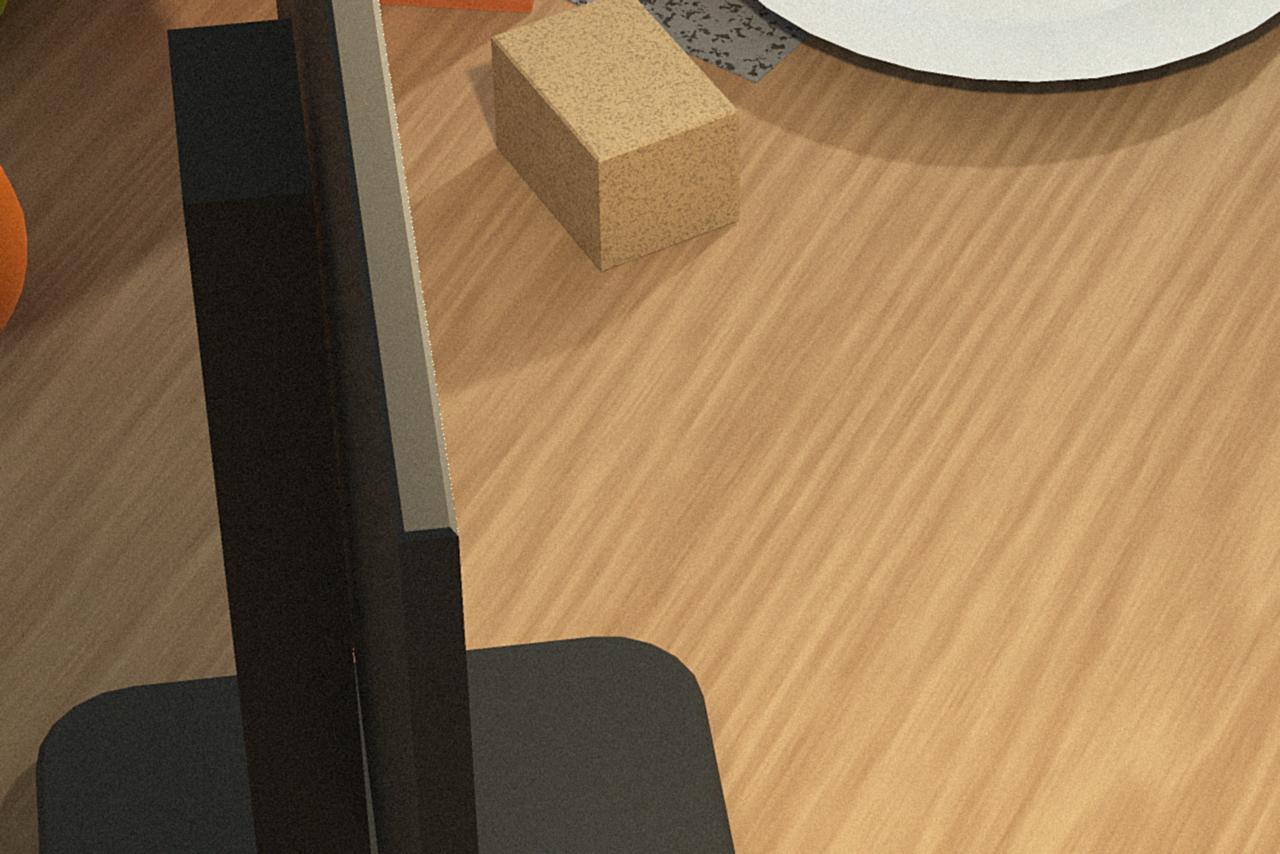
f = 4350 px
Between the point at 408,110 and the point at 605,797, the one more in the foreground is the point at 605,797.
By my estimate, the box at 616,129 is 122 cm from the camera.
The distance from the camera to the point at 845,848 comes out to 108 cm.
